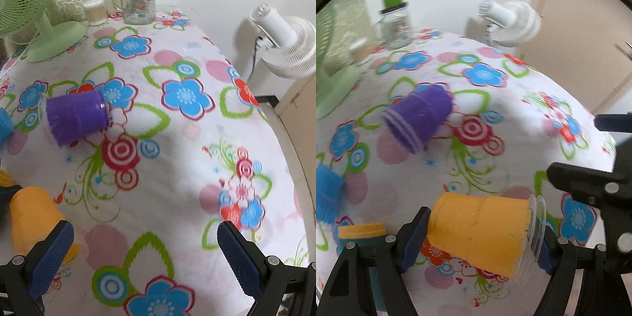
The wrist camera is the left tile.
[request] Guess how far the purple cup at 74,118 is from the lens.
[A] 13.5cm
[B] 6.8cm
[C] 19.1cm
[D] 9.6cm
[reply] C
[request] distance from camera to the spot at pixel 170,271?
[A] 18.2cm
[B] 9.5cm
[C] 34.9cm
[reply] A
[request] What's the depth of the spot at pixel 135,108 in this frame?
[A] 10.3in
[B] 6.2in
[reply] A
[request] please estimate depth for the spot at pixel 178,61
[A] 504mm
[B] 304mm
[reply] B
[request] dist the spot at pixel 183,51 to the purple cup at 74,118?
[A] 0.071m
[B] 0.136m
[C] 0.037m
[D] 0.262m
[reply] D
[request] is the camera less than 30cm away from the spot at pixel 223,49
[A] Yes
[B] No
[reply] B
